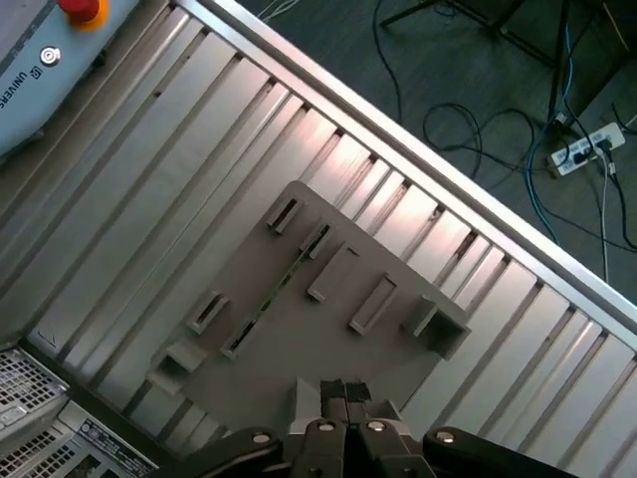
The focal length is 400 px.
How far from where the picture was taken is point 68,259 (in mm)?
359

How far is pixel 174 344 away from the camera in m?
0.334

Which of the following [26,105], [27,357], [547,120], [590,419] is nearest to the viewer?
[26,105]

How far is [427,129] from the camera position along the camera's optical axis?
1.214 meters

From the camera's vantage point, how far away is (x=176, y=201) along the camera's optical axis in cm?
36.4

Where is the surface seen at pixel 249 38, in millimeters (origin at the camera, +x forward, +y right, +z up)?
(377, -65, 198)

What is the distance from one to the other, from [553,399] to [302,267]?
271 millimetres

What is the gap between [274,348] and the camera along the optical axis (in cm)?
35.7

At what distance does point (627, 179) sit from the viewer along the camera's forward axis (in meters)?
1.230

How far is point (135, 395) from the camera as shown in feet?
1.177

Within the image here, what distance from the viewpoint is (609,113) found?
1.201 m

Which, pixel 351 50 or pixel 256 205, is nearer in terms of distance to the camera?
pixel 256 205

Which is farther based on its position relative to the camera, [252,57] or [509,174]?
[509,174]

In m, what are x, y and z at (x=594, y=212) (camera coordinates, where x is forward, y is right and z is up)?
(1.226, 0.873, 0.101)

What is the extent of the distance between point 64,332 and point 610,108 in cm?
149.9

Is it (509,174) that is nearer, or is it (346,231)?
(346,231)

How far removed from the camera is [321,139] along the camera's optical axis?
14.56 inches

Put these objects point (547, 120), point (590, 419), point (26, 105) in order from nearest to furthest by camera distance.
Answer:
1. point (26, 105)
2. point (590, 419)
3. point (547, 120)

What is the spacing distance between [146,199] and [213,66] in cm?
13.9

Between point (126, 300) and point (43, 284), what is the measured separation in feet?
0.255

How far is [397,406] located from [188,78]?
0.360 m

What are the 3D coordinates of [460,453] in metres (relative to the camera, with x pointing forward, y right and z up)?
(0.106, 0.039, -0.057)

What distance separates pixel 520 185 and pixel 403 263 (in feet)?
3.408
